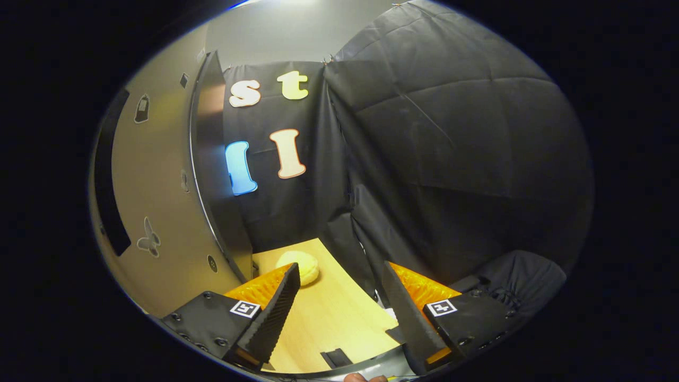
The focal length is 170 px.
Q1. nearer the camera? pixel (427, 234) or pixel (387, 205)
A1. pixel (427, 234)

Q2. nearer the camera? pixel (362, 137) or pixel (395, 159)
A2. pixel (395, 159)

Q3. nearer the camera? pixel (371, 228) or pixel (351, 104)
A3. pixel (351, 104)

